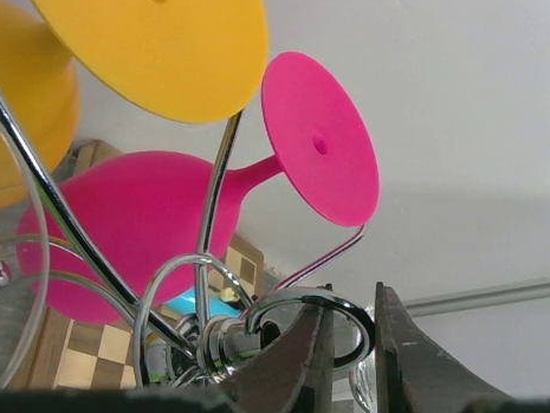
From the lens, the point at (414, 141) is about 521 mm away.
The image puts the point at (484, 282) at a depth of 869 mm.
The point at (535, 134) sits 499 mm from the camera.
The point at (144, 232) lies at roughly 243 mm from the camera.
